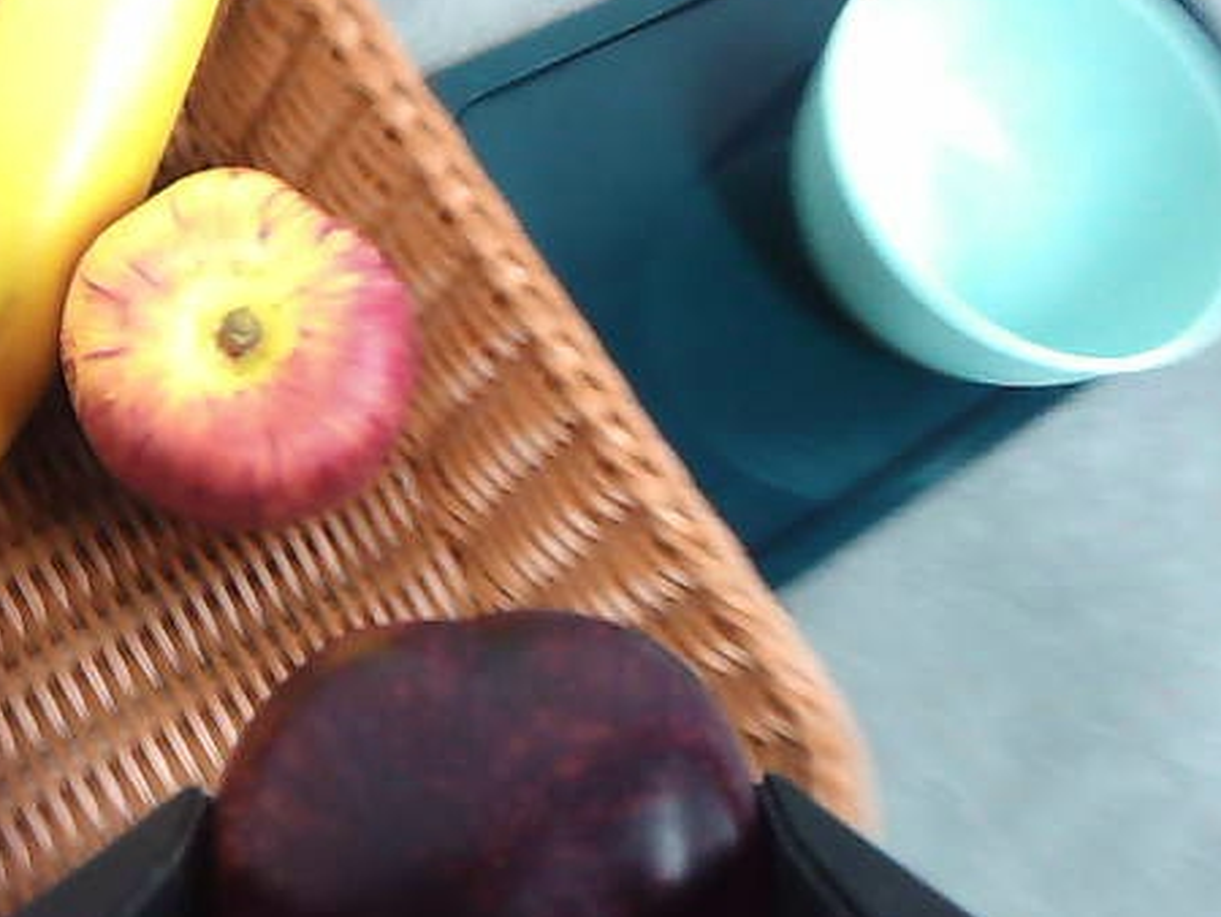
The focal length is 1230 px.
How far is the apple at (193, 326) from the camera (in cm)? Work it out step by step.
Real span ≈ 6.6 cm
Opposite edges: (87, 256), (385, 454)
Span in the image = √((385 - 87)² + (454 - 256)²) = 358 px
Depth = focal length × real span / span in the image = 1230 × 6.6 / 358 = 22.7 cm
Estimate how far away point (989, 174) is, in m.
0.358
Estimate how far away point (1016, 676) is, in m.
0.328
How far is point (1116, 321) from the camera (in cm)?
32.0
